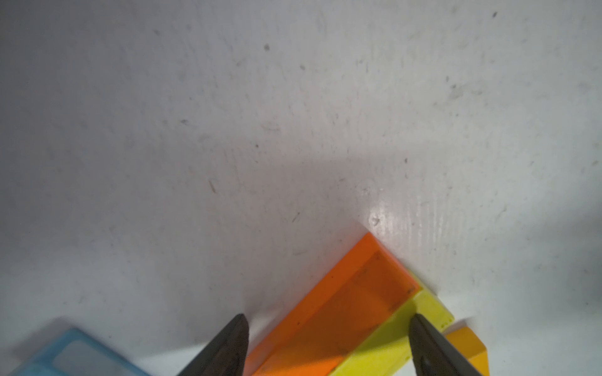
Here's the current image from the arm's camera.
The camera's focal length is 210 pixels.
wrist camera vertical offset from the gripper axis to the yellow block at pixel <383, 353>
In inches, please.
Offset is 0.5 inches down.
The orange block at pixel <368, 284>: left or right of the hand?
Should be right.
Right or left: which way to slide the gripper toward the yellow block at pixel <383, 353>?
Right.
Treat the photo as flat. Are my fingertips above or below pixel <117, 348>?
The fingertips appear above pixel <117, 348> in the photo.
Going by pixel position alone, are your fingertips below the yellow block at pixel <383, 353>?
No.
